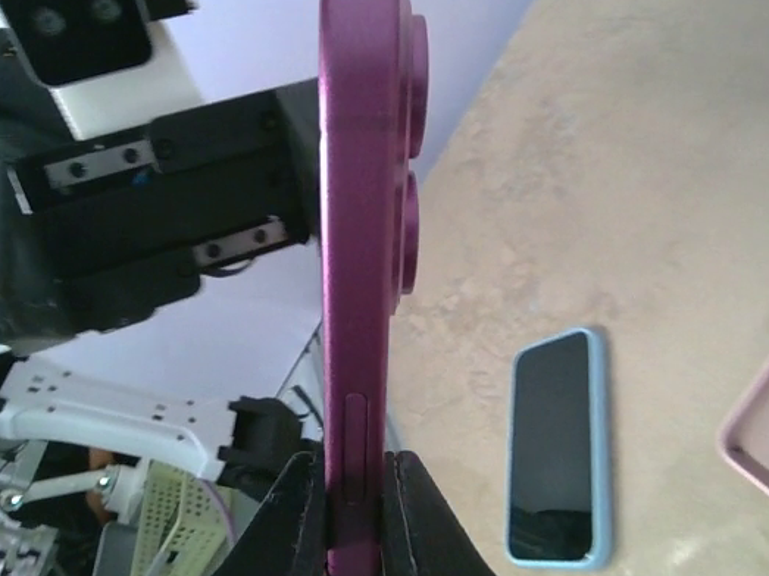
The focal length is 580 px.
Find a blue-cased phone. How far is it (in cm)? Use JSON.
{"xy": [560, 522], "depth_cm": 34.4}
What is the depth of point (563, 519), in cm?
34.4
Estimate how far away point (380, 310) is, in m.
0.063
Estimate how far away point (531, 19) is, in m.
0.662
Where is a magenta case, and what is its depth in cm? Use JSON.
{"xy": [374, 43], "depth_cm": 5.4}
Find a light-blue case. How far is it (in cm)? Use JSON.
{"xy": [596, 559], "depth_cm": 31.6}
